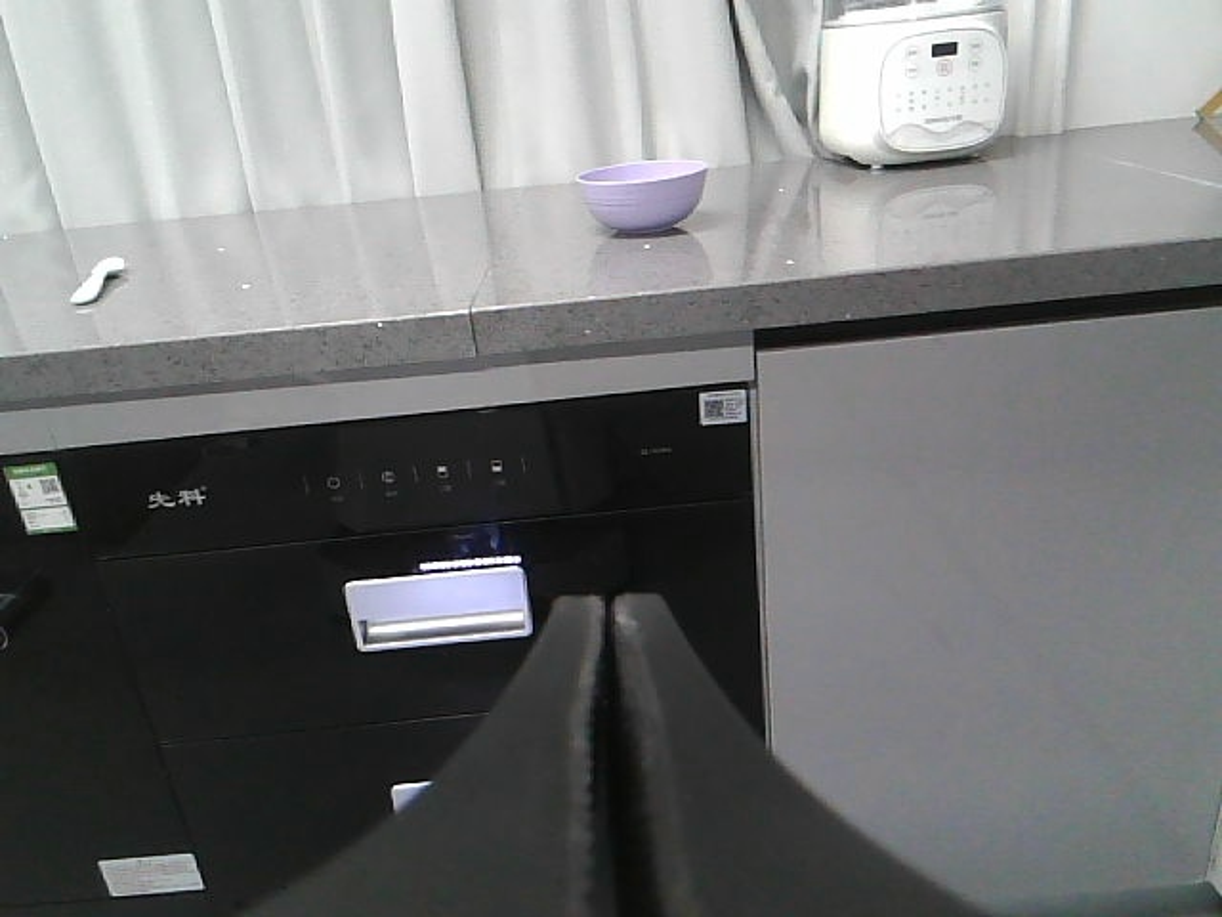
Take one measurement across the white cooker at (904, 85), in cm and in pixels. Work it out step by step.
Physical span ≈ 23.1 cm
Edge pixels: (816, 85), (1007, 85)
Span in the image = 1007 - 816 = 191 px
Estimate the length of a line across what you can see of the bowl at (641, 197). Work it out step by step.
Physical span ≈ 11.6 cm
Edge pixels: (583, 197), (701, 197)
Span in the image = 701 - 583 = 118 px
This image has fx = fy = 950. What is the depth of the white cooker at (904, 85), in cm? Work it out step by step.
Depth = focal length · physical span / span in the image = 950 · 23.1 / 191 = 114.9 cm
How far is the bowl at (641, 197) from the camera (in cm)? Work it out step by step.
Depth = focal length · physical span / span in the image = 950 · 11.6 / 118 = 93.4 cm
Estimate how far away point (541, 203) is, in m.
1.193
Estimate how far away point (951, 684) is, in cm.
91.8
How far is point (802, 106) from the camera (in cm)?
133.4
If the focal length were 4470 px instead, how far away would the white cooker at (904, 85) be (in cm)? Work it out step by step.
Depth = focal length · physical span / span in the image = 4470 · 23.1 / 191 = 540.6 cm
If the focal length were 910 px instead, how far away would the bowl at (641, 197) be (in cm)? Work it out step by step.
Depth = focal length · physical span / span in the image = 910 · 11.6 / 118 = 89.5 cm
